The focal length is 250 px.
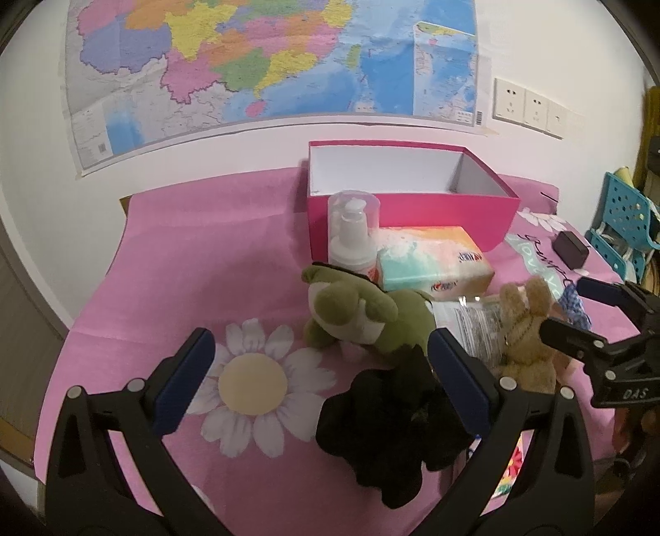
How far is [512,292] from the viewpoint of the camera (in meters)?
0.171

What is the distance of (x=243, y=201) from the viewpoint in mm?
427

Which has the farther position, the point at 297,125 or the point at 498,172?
the point at 498,172

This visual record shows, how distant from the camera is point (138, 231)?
0.404m

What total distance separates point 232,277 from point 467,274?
261mm

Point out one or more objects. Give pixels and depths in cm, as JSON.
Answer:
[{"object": "black plush", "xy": [388, 417], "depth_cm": 12.1}, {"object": "table", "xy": [186, 256], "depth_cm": 33.6}, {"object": "tan plush rabbit", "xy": [524, 330], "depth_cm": 14.8}, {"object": "green plush frog", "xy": [355, 313], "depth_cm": 16.9}, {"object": "pink box", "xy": [408, 215], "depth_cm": 26.6}]

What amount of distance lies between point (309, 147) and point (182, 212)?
267 mm

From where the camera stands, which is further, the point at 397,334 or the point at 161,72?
the point at 161,72

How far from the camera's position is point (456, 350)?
0.270 feet

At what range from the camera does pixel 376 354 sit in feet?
0.695

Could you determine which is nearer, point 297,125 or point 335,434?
point 335,434

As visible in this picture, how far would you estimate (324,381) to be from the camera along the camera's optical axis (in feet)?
0.640

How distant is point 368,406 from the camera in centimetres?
12.8

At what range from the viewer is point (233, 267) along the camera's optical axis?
1.020ft

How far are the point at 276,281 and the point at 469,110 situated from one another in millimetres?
453

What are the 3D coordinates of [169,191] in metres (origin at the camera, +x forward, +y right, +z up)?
(0.425, -0.298, 0.134)

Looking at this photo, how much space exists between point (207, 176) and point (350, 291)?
404mm

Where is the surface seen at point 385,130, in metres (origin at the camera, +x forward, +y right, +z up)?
(0.394, 0.113, 0.225)
